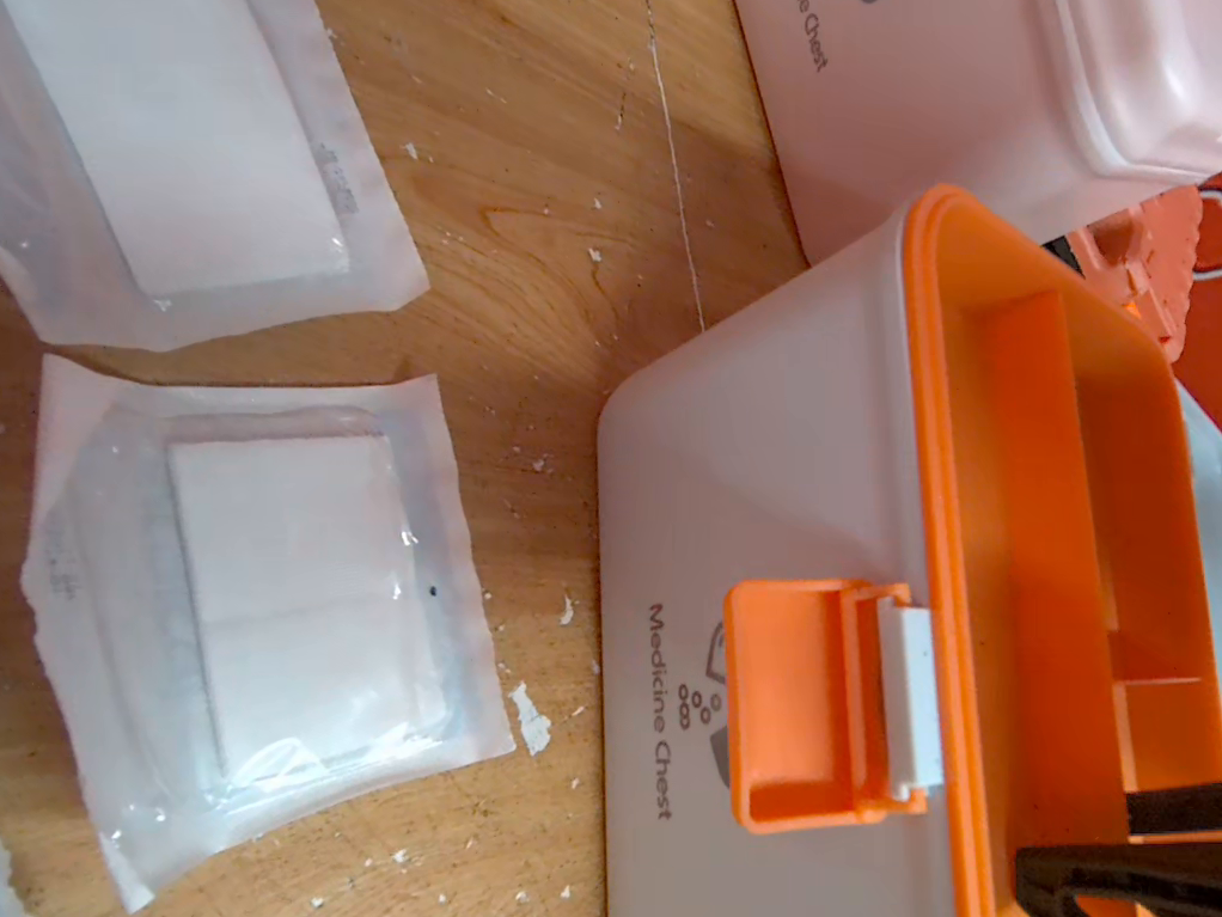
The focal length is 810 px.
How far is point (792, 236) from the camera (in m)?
0.354
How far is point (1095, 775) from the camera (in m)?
0.210
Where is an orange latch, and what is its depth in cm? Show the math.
Position in the image: (801, 627)
Endpoints: (728, 710), (882, 697)
Span in the image = √((882 − 728)² + (710 − 697)²) = 155 px
Real span ≈ 3.1 cm
Distance = focal length × real span ÷ span in the image = 810 × 3.1 ÷ 155 = 16.2 cm
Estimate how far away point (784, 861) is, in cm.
18.4
